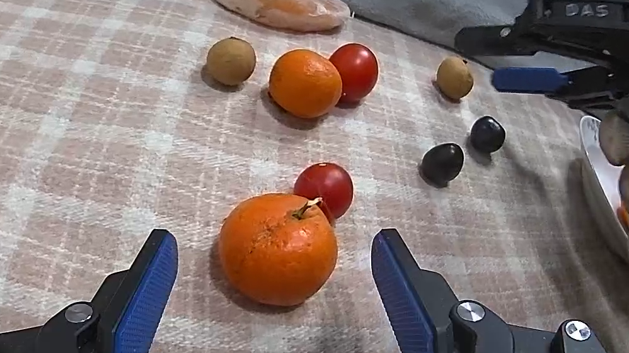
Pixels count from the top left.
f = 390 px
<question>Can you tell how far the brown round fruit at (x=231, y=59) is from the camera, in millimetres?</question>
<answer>185 mm</answer>
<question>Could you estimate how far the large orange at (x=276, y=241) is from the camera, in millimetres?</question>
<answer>117 mm</answer>
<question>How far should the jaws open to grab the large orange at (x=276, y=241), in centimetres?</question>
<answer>3.9 cm</answer>
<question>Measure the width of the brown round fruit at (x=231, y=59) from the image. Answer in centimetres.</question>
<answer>2.4 cm</answer>
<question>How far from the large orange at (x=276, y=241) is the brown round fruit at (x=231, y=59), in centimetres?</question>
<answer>10.0 cm</answer>
